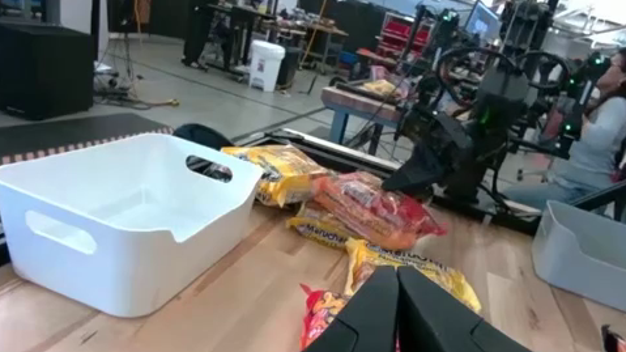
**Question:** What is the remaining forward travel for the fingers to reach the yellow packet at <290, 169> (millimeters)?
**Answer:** about 430mm

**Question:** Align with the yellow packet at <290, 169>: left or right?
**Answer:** left

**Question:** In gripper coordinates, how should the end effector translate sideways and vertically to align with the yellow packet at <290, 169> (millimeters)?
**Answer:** left by 103mm, down by 77mm

